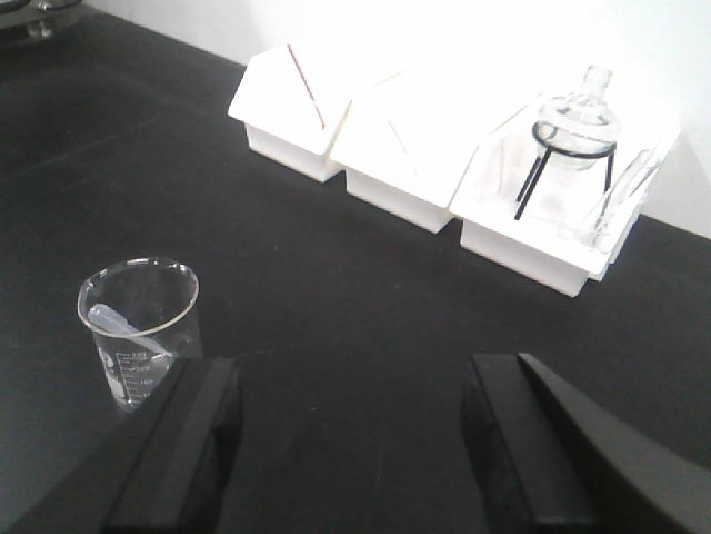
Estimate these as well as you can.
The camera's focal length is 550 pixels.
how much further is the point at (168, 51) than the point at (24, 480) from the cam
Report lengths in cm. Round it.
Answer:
Approximately 58cm
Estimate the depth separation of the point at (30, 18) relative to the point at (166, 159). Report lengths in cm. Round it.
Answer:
Approximately 24cm
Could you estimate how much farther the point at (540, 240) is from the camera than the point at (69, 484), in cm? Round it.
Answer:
Approximately 45cm
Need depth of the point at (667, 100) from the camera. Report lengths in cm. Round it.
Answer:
Approximately 62cm
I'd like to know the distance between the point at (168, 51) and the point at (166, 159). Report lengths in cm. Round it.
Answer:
Approximately 35cm
